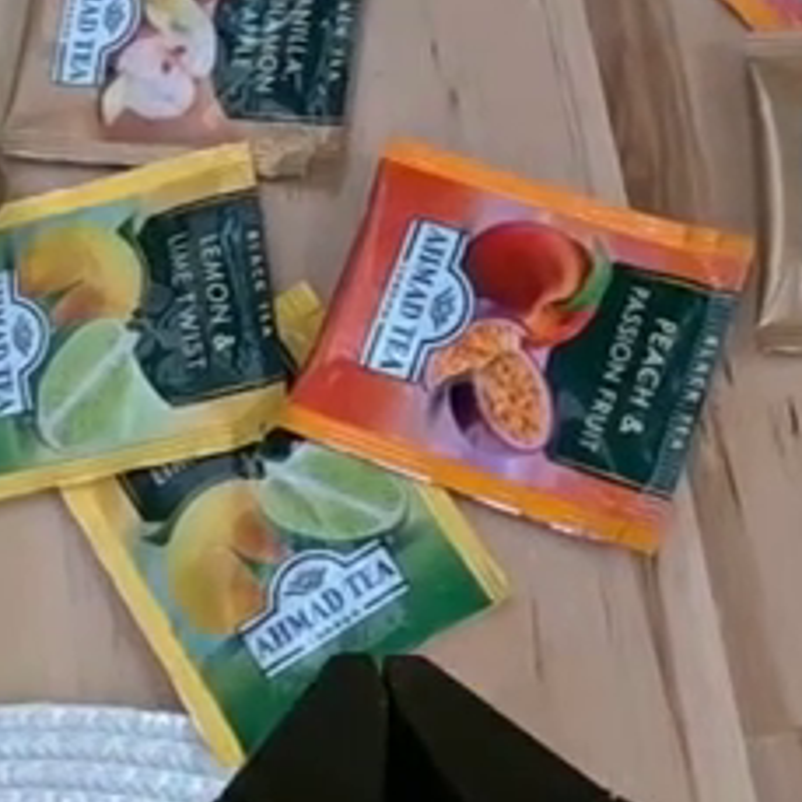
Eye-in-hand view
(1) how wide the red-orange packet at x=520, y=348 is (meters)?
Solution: 0.073 meters
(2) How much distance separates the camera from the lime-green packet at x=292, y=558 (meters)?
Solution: 0.221 meters
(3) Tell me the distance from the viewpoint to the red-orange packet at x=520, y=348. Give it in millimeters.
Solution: 222 millimeters
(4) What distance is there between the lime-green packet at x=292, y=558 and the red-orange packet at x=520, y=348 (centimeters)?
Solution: 6.1 centimeters
